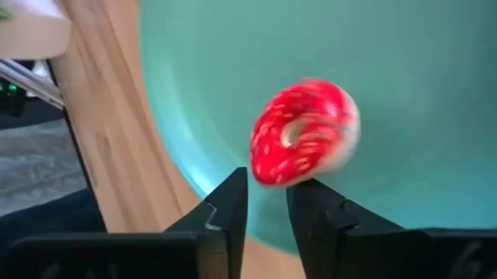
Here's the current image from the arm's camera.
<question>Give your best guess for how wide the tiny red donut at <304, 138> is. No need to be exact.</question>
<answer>4cm.</answer>
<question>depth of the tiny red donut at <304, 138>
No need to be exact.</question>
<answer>9cm.</answer>
